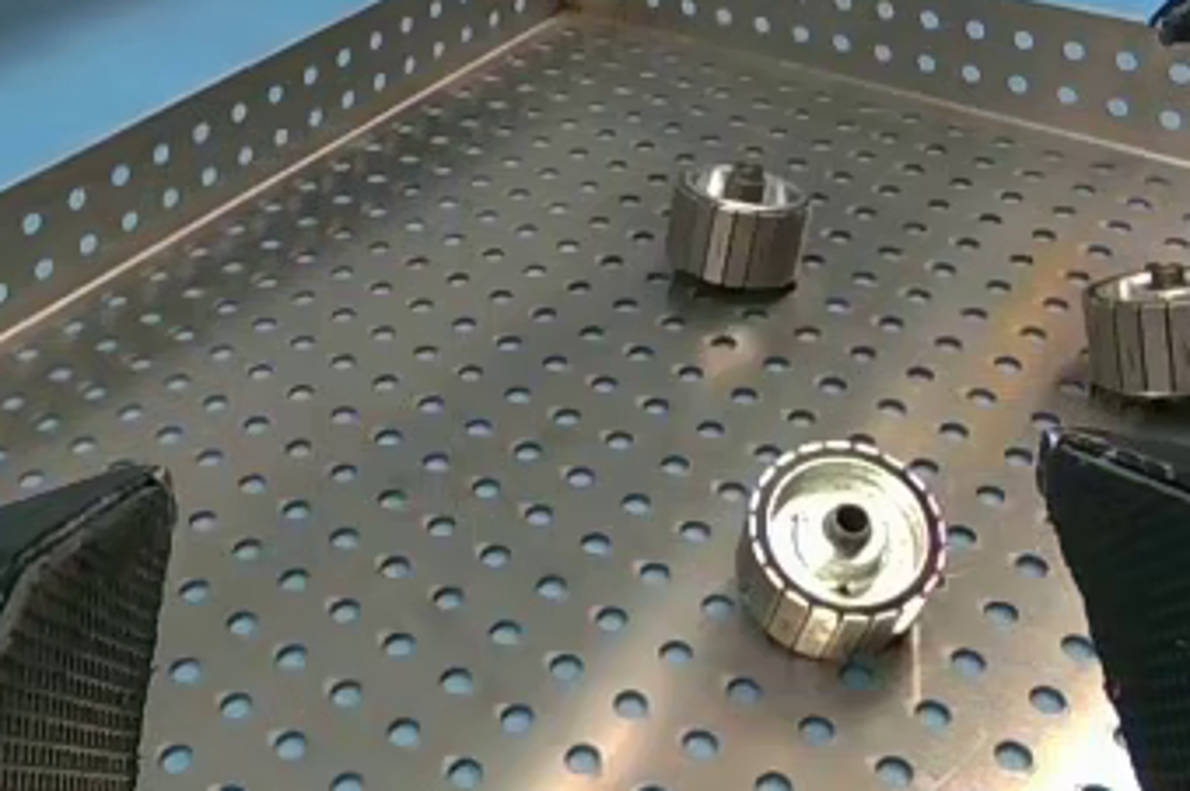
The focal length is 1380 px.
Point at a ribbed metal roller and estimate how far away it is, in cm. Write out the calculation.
Pixel: (1177, 330)
Edges: (1172, 264), (1172, 397)
Span in pixels = 397 - 264 = 133 px
Actual span ≈ 3.0 cm
Depth = focal length · actual span / span in pixels = 1380 · 3.0 / 133 = 31.1 cm
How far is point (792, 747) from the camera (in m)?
0.24
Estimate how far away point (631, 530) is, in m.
0.28
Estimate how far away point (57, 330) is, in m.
0.35
